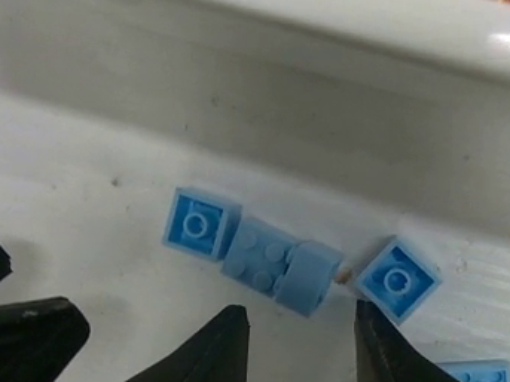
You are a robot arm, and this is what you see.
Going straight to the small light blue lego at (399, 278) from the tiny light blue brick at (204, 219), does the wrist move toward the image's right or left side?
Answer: right
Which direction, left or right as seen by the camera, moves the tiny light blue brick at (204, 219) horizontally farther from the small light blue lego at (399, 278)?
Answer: left
